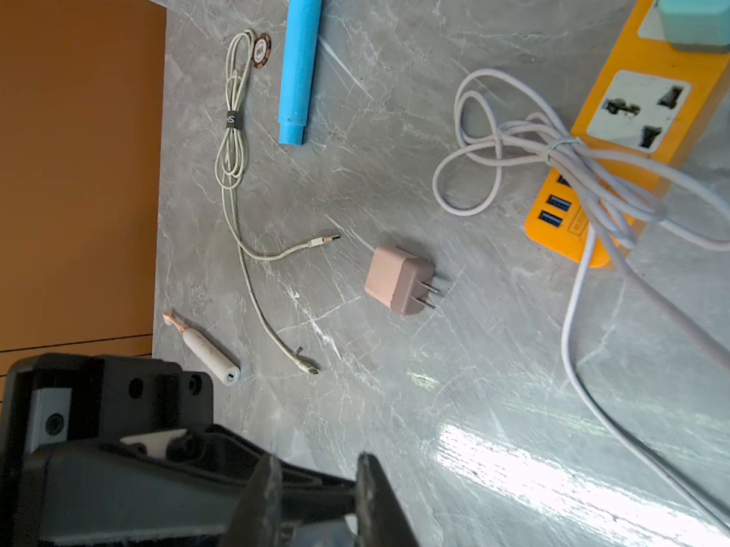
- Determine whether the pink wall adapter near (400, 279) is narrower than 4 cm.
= No
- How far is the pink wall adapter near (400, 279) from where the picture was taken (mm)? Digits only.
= 316
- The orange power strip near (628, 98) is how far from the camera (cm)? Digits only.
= 21.3
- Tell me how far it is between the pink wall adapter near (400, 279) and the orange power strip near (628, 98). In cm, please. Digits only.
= 17.3
